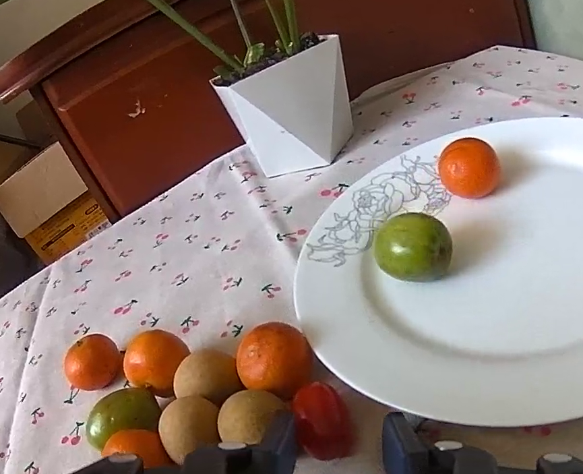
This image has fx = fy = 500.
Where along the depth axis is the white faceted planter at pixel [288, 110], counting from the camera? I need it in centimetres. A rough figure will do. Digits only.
33
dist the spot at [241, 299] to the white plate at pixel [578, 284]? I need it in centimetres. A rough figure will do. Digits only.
16
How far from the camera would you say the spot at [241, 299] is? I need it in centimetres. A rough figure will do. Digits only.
26
